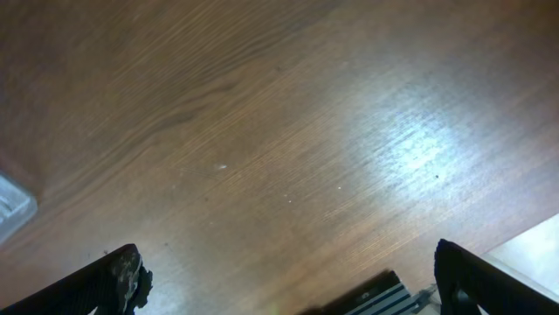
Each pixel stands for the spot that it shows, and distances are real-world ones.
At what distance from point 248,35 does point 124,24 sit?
109 millimetres

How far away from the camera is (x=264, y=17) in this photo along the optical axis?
0.835 feet

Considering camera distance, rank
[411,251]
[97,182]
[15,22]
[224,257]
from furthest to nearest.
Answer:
[411,251]
[224,257]
[97,182]
[15,22]

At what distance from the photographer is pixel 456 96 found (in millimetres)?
299

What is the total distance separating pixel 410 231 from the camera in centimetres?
36.0

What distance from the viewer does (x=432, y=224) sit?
35.9 cm

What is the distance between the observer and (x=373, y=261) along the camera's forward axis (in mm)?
373

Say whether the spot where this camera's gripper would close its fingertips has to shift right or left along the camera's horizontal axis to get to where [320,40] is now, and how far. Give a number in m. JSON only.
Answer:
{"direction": "right", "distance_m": 0.042}

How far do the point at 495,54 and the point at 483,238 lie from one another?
0.778ft

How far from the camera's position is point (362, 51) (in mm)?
274

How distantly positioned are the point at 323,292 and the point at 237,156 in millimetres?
230

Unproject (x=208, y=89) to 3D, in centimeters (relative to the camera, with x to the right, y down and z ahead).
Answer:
(-6.6, -6.4, 27.3)

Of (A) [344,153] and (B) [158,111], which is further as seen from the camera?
(A) [344,153]

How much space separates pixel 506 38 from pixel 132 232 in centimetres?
44.8

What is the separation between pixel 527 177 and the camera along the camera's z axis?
1.132ft

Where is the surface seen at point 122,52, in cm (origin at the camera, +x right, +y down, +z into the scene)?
(-14.0, -9.3, 25.4)

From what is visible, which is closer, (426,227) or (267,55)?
(267,55)

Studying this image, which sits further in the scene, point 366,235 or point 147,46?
point 366,235

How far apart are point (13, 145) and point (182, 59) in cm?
18.9

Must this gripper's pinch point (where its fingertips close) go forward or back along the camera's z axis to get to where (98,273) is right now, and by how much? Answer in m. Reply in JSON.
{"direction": "back", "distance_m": 0.021}

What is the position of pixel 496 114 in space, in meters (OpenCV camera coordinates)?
(0.243, -0.047, 0.311)

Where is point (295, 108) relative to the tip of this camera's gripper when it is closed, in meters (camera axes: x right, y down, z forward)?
(0.019, -0.083, 0.194)

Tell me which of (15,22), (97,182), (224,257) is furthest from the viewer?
(224,257)

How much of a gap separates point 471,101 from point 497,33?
6.8 cm

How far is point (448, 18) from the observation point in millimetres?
269

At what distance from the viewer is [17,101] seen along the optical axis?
26.1 cm

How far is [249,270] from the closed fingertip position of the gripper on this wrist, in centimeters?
28.9
